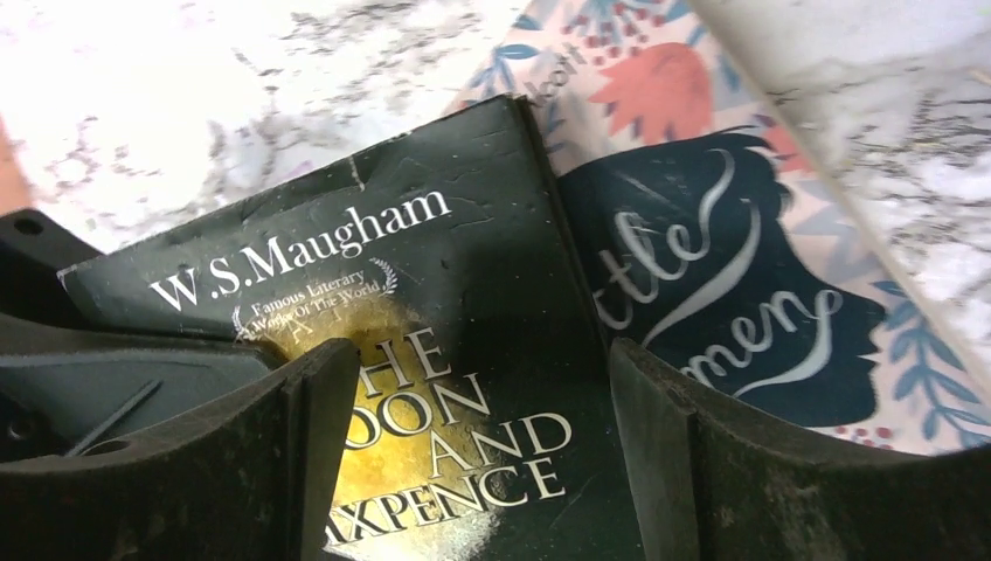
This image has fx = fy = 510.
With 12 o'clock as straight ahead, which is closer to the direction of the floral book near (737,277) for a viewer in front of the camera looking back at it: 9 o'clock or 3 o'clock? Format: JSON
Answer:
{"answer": "9 o'clock"}
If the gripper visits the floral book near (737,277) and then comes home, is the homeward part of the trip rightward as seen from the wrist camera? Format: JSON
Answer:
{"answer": "no"}
